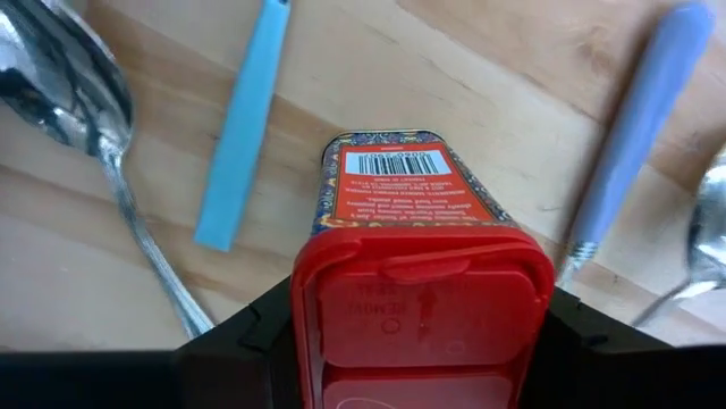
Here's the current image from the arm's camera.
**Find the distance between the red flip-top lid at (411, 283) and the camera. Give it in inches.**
2.4 inches

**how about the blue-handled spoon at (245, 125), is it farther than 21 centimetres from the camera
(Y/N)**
N

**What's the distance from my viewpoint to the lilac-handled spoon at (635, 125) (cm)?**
12.7 centimetres

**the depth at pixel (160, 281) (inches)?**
6.4 inches

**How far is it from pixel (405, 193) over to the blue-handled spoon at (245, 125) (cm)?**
7.2 centimetres

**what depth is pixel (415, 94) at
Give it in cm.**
12.9 centimetres

